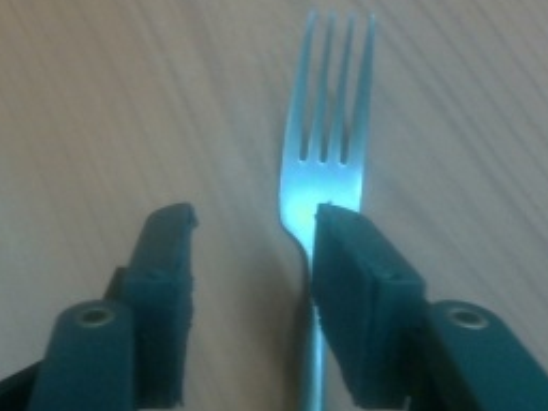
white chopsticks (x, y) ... not in view
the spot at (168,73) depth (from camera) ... 6 inches
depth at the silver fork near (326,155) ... 6 inches
